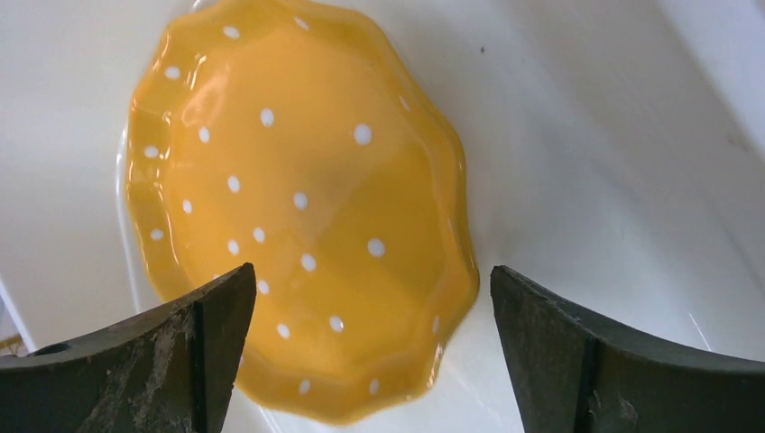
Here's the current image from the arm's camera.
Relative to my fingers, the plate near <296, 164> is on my left.
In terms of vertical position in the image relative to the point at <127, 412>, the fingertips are further up.
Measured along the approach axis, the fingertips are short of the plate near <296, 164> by 58 mm.
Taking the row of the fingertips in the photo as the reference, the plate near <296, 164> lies above it.
